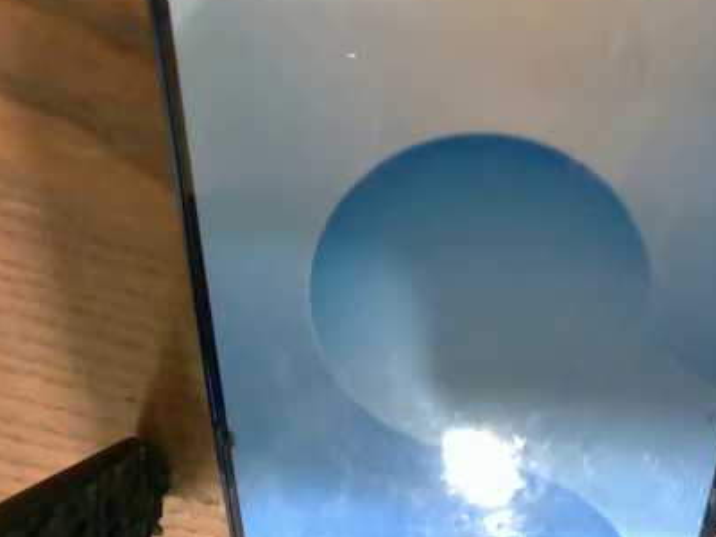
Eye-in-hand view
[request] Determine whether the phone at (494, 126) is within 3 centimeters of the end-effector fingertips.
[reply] No
